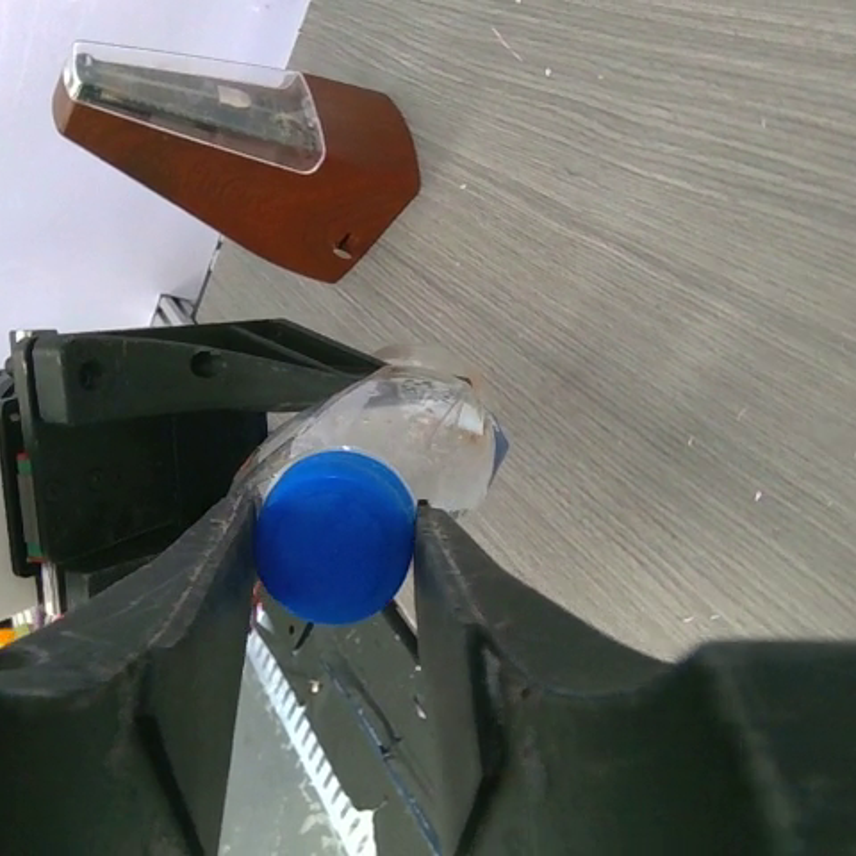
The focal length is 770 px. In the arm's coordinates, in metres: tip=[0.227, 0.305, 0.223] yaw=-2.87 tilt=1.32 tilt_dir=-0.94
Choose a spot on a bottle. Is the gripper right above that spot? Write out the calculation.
Bottle: pixel (434, 428)
Going straight down, the gripper lands at: (813, 568)
Gap right in the picture ≈ -0.026 m
Gap up in the picture ≈ 0.031 m
Picture right, in the arm's axes = (cos(yaw), sin(yaw)) = (cos(-2.87), sin(-2.87)) = (-0.963, -0.268)
Picture up, in the arm's axes = (-sin(yaw), cos(yaw)) = (0.268, -0.963)
Move = gap right * picture right + gap up * picture up = -0.026 * (-0.963, -0.268) + 0.031 * (0.268, -0.963) = (0.033, -0.023) m
Goal = tip + move = (0.227, 0.305) + (0.033, -0.023) = (0.260, 0.282) m
Length of the move = sqrt(0.033^2 + (-0.023)^2) = 0.040 m
Lined up (within 0.02 m)? 0.040 >= 0.02, so no
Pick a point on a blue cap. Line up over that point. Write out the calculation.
Blue cap: pixel (339, 507)
Going straight down, the gripper lands at: (813, 568)
Gap right in the picture ≈ 0.012 m, after correcting for the viewing angle (in raw pixels, the point is left of the landing spot)
Gap up in the picture ≈ 0.000 m
Picture right, in the arm's axes = (cos(yaw), sin(yaw)) = (cos(-2.87), sin(-2.87)) = (-0.963, -0.268)
Picture up, in the arm's axes = (-sin(yaw), cos(yaw)) = (0.268, -0.963)
Move = gap right * picture right + gap up * picture up = 0.012 * (-0.963, -0.268) + 0.000 * (0.268, -0.963) = (-0.012, -0.003) m
Goal = tip + move = (0.227, 0.305) + (-0.012, -0.003) = (0.215, 0.302) m
Length of the move = sqrt((-0.012)^2 + (-0.003)^2) = 0.012 m
Lined up to begin with (within 0.02 m)? 0.012 < 0.02, so yes
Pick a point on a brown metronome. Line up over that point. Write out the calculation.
Brown metronome: pixel (271, 147)
Going straight down, the gripper lands at: (813, 568)
Gap right in the picture ≈ -0.208 m
Gap up in the picture ≈ 0.240 m
Picture right, in the arm's axes = (cos(yaw), sin(yaw)) = (cos(-2.87), sin(-2.87)) = (-0.963, -0.268)
Picture up, in the arm's axes = (-sin(yaw), cos(yaw)) = (0.268, -0.963)
Move = gap right * picture right + gap up * picture up = -0.208 * (-0.963, -0.268) + 0.240 * (0.268, -0.963) = (0.265, -0.175) m
Goal = tip + move = (0.227, 0.305) + (0.265, -0.175) = (0.492, 0.130) m
Length of the move = sqrt(0.265^2 + (-0.175)^2) = 0.318 m
Lined up to begin with (within 0.02 m)? 0.318 >= 0.02, so no
